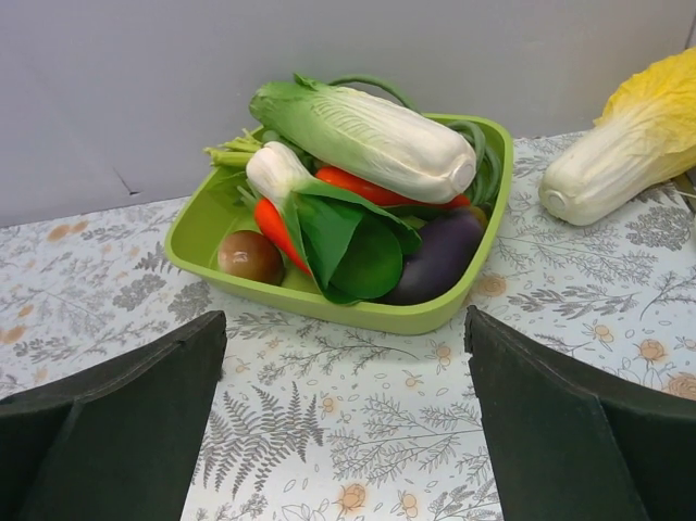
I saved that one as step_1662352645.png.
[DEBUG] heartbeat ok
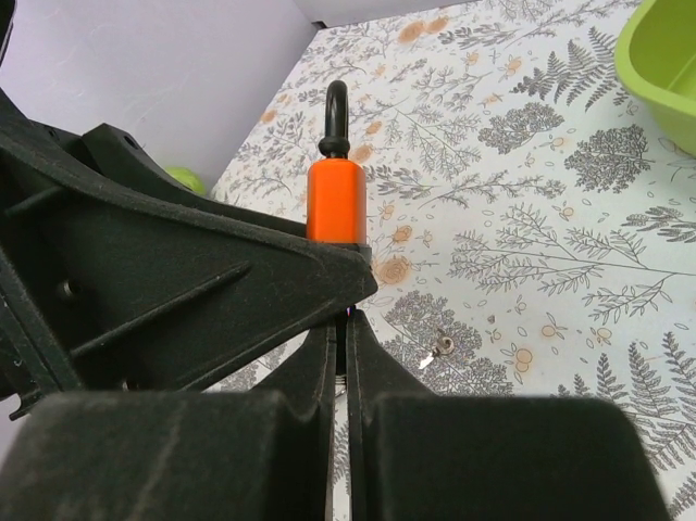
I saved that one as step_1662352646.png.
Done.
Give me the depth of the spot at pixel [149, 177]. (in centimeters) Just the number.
17.1

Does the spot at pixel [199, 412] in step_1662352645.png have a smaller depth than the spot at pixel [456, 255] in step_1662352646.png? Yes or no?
yes

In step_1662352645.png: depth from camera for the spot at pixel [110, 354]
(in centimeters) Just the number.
50.0

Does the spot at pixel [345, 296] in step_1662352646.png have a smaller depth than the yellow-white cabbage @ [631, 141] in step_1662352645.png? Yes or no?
yes

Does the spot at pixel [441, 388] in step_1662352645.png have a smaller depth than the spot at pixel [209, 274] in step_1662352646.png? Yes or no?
no

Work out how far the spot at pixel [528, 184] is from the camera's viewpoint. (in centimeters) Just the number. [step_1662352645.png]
50.7

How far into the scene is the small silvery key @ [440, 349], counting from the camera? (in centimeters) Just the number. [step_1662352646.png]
33.4

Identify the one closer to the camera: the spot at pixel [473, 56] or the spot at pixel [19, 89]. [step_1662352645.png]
spot at pixel [473, 56]

